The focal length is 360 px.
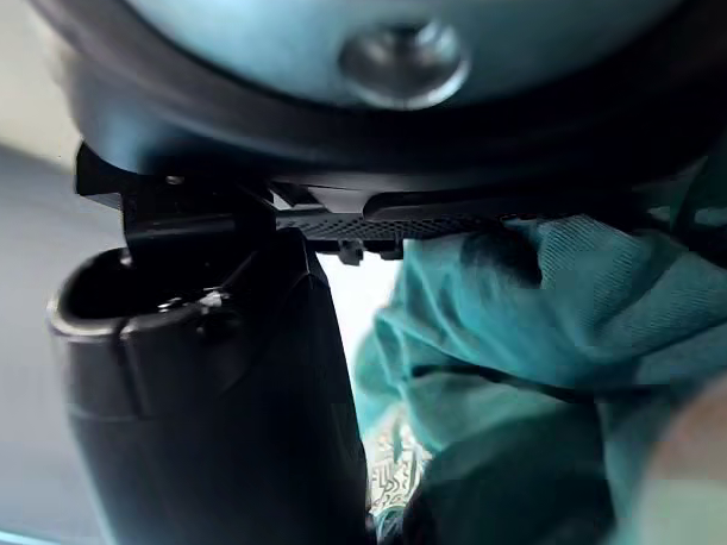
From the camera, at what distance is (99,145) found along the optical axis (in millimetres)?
63

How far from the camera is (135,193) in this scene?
66 millimetres

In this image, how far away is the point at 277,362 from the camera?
64 mm

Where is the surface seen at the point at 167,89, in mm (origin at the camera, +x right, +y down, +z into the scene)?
(-27, -25, 51)

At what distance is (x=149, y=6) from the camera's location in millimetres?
43

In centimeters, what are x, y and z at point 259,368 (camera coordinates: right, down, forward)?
(-1.7, 1.6, 6.1)

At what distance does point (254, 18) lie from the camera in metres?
0.04

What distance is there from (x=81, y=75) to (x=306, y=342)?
0.05 metres

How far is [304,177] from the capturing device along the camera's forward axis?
0.207 ft

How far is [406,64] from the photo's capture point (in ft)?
0.16

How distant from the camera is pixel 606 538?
6.6 centimetres

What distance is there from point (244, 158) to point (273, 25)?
21 mm

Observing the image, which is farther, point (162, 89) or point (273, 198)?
point (273, 198)

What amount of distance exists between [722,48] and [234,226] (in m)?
0.08

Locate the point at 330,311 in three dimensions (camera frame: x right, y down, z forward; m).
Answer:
(-0.007, 0.009, 0.079)

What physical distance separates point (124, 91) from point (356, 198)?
3.9 cm

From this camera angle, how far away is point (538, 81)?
4.9 cm

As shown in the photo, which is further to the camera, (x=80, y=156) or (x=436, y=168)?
(x=80, y=156)

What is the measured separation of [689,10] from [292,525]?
3.82 inches

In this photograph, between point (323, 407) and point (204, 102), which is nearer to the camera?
point (204, 102)

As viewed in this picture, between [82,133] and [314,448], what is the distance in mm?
70
